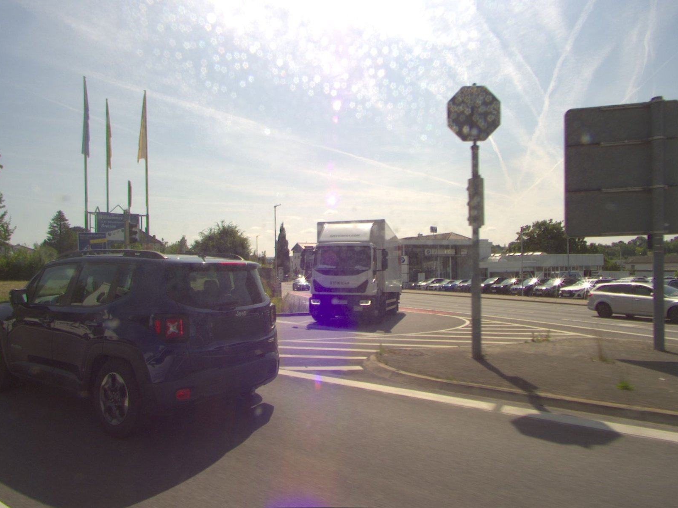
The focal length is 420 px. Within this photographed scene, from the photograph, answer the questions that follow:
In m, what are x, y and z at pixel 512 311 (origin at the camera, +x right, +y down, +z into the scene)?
(9.20, 2.95, 22.56)

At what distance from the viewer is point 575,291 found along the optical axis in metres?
31.3

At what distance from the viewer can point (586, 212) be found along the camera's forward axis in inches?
378

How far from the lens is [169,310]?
335 centimetres

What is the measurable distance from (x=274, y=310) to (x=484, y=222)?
4773 millimetres

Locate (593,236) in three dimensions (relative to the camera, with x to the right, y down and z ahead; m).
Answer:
(5.70, -0.38, 9.61)

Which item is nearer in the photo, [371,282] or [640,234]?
[640,234]

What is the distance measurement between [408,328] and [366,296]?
1.62 meters

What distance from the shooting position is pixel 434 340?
1057 cm

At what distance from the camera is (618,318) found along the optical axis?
1888 centimetres

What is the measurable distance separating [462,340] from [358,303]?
3580 millimetres

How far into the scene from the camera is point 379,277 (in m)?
14.9

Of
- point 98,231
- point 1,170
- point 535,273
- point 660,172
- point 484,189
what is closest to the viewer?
point 484,189

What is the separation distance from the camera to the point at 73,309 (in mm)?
4129

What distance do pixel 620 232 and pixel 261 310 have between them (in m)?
9.03

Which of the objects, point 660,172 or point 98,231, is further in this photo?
point 98,231

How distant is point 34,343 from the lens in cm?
427

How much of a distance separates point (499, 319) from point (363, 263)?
708cm

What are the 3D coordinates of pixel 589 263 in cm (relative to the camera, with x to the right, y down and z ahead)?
(4604, 177, 7876)

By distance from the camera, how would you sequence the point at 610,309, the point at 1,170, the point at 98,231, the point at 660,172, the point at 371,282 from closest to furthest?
the point at 660,172 → the point at 371,282 → the point at 610,309 → the point at 98,231 → the point at 1,170

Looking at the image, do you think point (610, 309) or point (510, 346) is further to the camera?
point (610, 309)

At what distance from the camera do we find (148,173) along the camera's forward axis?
2478 centimetres

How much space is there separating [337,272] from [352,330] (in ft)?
7.08
